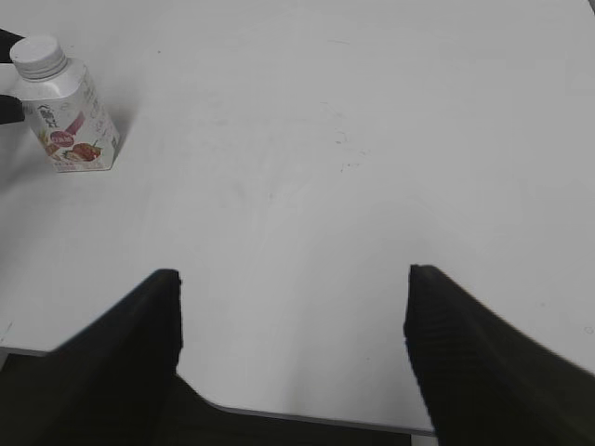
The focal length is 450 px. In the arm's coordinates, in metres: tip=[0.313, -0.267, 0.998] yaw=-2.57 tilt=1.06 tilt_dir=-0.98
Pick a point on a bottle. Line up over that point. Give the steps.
Bottle: at (68, 115)
Spot straight below the gripper: (302, 441)
Error right in the image ≈ -0.188 m
Error up in the image ≈ 0.240 m
Image right, in the arm's axes = (cos(yaw), sin(yaw)) = (cos(-2.57), sin(-2.57)) = (-0.841, -0.541)
Image up, in the arm's axes = (-sin(yaw), cos(yaw)) = (0.541, -0.841)
Move = error right × image right + error up × image up = -0.188 × (-0.841, -0.541) + 0.240 × (0.541, -0.841) = (0.288, -0.100) m
Goal = tip + move = (0.313, -0.267) + (0.288, -0.100) = (0.601, -0.367) m
Distance to move = √(0.288² + (-0.100)²) = 0.305 m
Lined up to begin with (within 0.02 m)? 0.305 ≥ 0.02, so no
